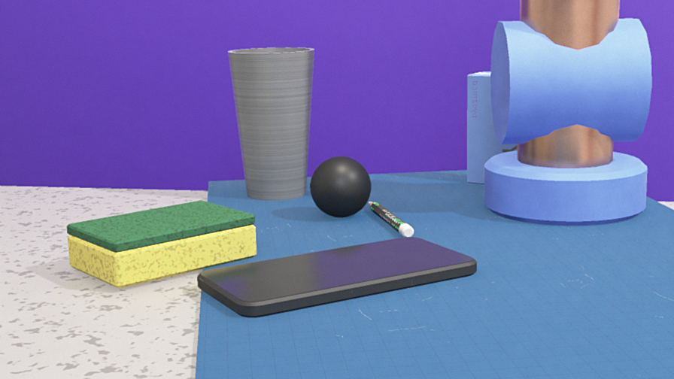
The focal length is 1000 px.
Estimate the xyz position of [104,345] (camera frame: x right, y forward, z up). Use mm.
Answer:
(-108, 465, -73)

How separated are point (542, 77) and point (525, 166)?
0.216 feet

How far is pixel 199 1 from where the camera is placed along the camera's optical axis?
43.34 inches

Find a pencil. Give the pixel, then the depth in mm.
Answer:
[392,219], 662 mm

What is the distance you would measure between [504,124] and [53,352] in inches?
13.74

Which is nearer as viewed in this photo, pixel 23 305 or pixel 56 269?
pixel 23 305

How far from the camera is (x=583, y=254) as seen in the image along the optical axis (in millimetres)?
591

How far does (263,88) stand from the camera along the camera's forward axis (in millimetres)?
736

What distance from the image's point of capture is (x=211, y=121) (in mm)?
1126

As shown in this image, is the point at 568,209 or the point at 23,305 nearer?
the point at 23,305

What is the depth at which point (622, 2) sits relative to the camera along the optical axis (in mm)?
1003

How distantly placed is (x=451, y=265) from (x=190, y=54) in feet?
2.109

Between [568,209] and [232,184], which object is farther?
[232,184]

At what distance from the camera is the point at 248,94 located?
742 mm

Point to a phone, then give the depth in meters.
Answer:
[332, 275], 0.531 meters

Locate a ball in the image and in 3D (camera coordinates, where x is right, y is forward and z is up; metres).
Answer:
(340,186), at (0.002, 0.676, 0.002)

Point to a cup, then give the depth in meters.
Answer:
(273,118), 0.742 meters

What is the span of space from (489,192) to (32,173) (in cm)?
68.0

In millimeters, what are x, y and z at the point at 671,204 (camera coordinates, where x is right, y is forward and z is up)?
(244, 728, -11)

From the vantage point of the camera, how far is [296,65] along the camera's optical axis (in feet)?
2.420

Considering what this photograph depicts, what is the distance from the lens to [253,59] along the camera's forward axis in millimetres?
732
